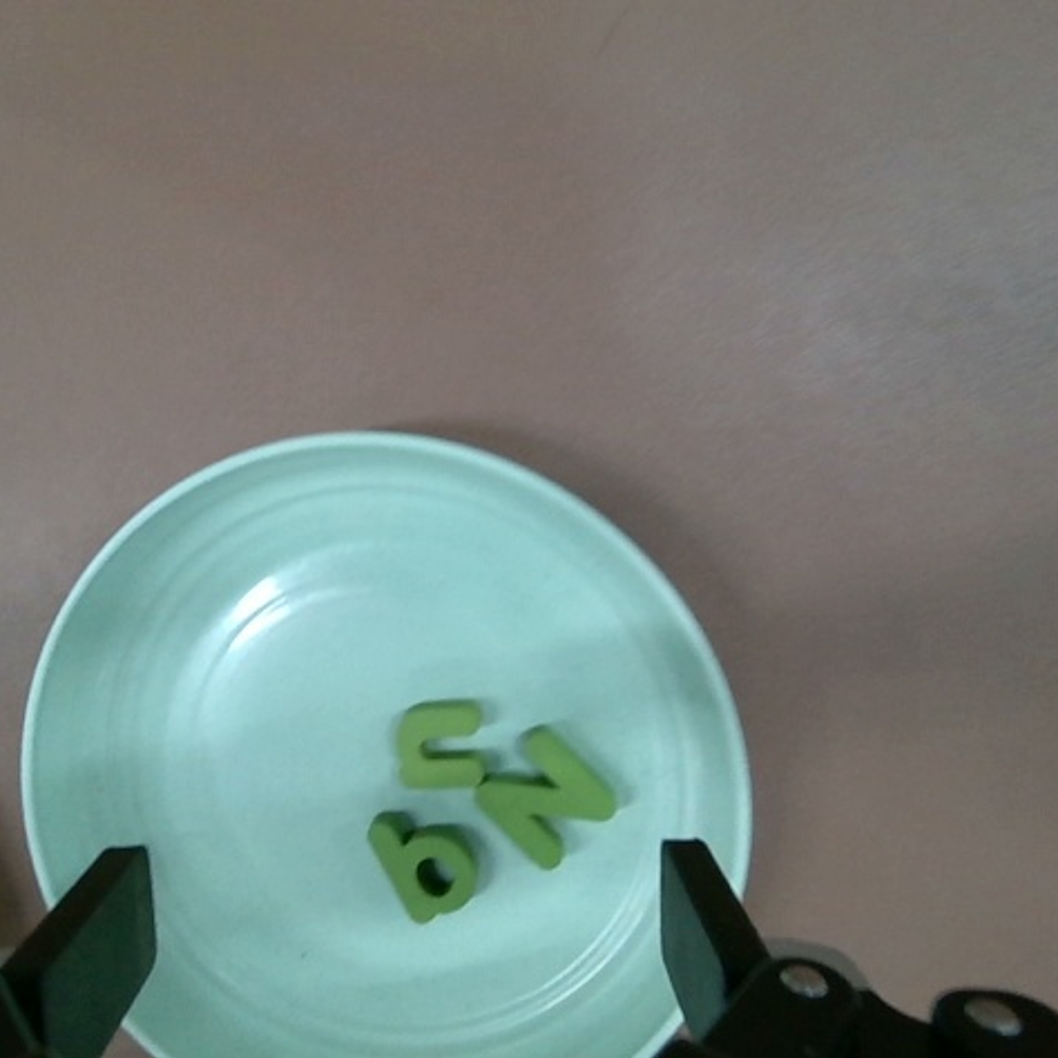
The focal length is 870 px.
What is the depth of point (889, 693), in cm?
23.5
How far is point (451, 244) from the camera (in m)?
0.240
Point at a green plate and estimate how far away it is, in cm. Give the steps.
Position in the image: (242, 648)
Opposite edges: (23, 752), (744, 752)
Span in pixels = 744 − 23 = 721 px
Real span ≈ 19.5 cm
Distance = focal length × real span ÷ span in pixels = 870 × 19.5 ÷ 721 = 23.5 cm
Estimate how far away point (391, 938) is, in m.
0.257
